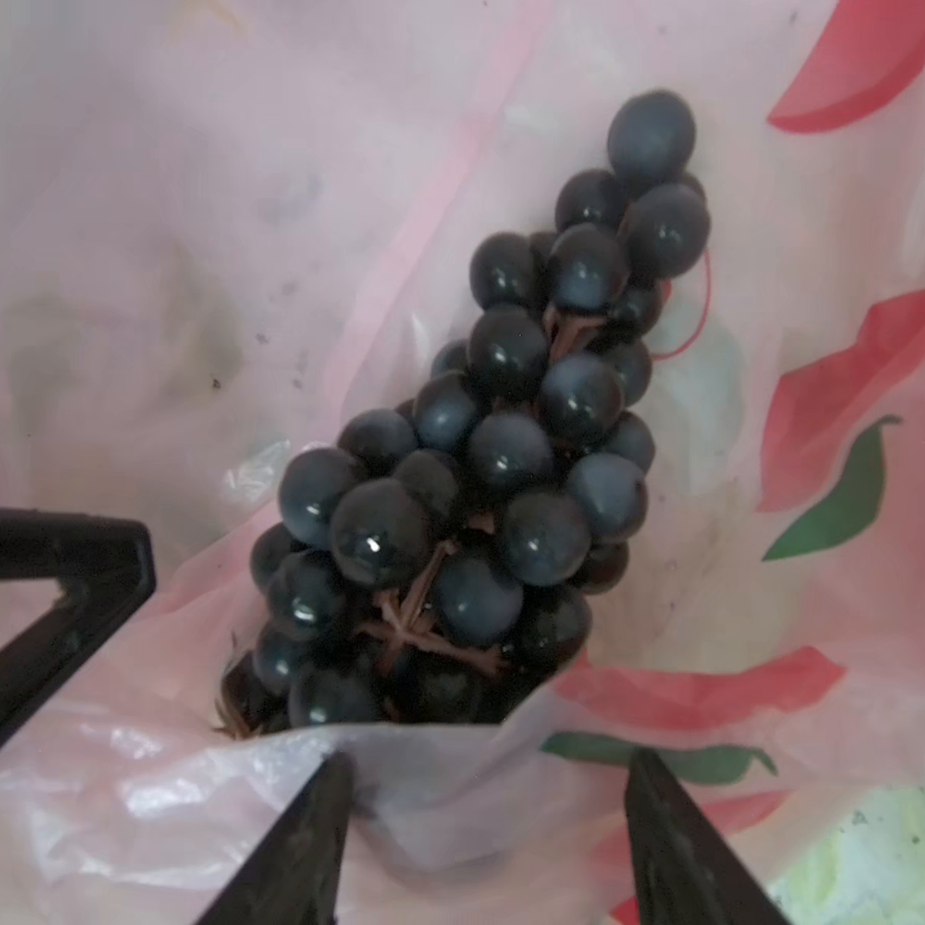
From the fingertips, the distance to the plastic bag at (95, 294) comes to 16.0 centimeters.
